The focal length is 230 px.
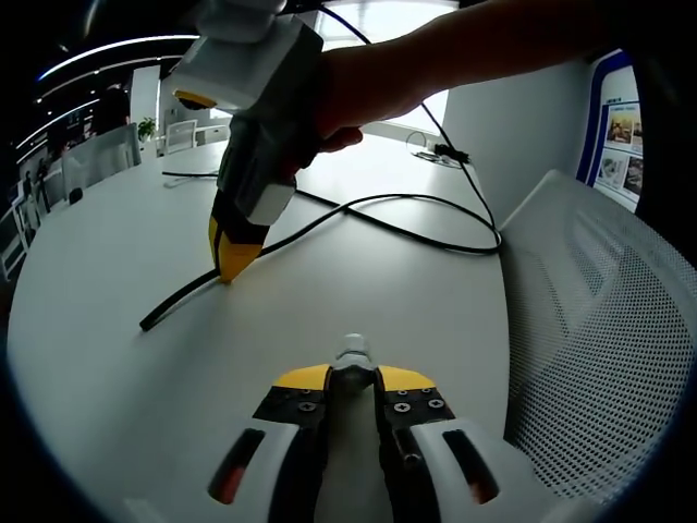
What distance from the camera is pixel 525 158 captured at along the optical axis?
5.352ft

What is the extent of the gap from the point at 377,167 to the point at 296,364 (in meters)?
0.603

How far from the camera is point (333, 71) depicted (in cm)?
8.3

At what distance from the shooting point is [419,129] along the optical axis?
215.4cm

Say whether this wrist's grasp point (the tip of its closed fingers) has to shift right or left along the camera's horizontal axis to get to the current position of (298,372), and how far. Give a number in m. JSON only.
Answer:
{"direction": "left", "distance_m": 0.029}

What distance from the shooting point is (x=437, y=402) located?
72 mm

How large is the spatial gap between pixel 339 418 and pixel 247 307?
0.100 metres

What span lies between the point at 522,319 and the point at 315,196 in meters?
0.323

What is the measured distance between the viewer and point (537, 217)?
269 millimetres

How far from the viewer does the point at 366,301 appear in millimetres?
178

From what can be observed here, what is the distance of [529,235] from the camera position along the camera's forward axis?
0.881 ft

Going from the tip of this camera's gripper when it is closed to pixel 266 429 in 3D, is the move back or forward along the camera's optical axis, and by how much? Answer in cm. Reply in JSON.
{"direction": "back", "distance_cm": 6.2}

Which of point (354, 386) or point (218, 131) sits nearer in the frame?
point (354, 386)

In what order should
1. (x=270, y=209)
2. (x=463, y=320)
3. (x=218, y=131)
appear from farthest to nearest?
(x=218, y=131), (x=463, y=320), (x=270, y=209)

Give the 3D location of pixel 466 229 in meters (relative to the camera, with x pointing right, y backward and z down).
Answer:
(0.184, -0.337, -0.056)

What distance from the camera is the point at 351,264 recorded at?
21.5 centimetres

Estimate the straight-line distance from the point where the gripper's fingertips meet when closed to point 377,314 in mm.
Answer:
59

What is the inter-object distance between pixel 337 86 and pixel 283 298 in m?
0.145

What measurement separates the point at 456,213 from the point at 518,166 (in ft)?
7.102

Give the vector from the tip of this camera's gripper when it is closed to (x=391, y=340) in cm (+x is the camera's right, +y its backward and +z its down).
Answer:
(2.3, -3.5, -0.6)

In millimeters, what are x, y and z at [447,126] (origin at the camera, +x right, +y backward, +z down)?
(970, -1915, -1403)

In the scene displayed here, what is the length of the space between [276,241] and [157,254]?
13.8cm

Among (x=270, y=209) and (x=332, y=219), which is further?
(x=332, y=219)

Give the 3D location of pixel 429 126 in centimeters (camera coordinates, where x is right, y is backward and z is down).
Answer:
(84.4, -209.7, -149.6)

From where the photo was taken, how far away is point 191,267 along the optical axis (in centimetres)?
17.5

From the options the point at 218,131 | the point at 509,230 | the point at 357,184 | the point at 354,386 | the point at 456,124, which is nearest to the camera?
the point at 354,386

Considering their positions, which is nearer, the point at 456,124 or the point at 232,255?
the point at 232,255
